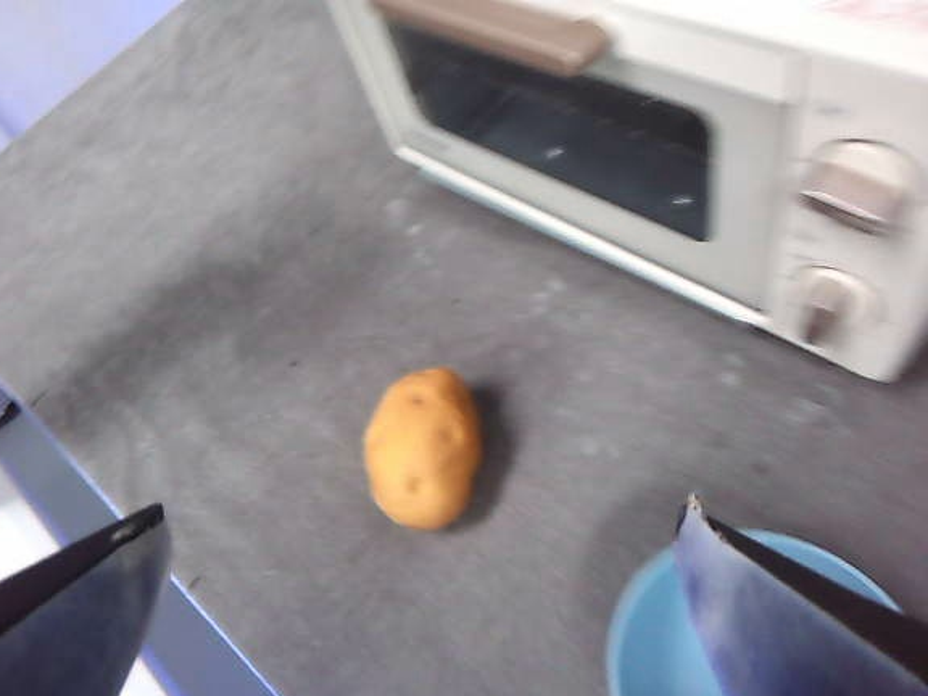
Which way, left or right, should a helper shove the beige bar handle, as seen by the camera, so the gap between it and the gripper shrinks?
left

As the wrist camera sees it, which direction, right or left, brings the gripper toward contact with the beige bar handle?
right

